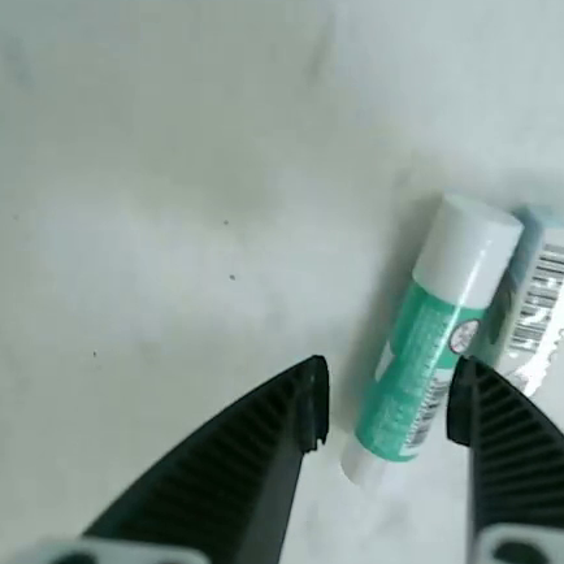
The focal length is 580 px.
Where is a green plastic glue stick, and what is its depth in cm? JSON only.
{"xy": [473, 237], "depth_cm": 14.1}
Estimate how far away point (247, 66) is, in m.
0.144
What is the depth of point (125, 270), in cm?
16.5
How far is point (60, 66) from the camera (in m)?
0.145
